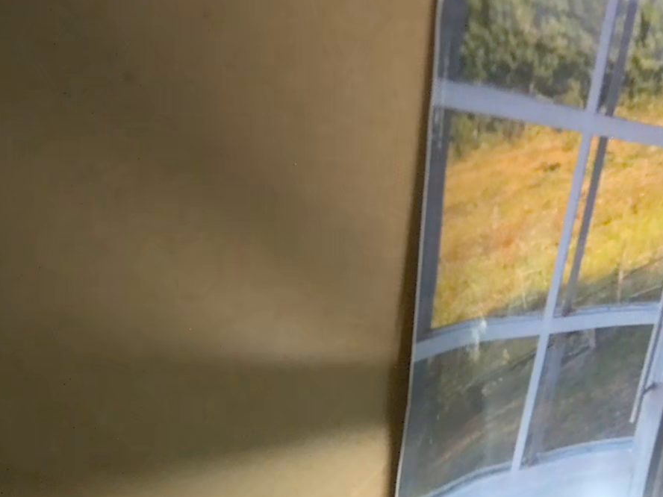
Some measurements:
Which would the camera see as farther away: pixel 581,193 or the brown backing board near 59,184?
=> Pixel 581,193
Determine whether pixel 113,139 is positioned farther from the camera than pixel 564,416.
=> No
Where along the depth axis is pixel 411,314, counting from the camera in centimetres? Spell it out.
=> Nine centimetres
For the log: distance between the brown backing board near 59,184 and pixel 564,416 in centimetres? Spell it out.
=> Eleven centimetres
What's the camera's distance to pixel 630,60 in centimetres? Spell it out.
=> Nine centimetres
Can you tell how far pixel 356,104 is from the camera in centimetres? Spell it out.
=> Eight centimetres
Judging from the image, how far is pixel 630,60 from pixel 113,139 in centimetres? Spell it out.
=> Nine centimetres
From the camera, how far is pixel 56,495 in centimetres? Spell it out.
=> Seven centimetres
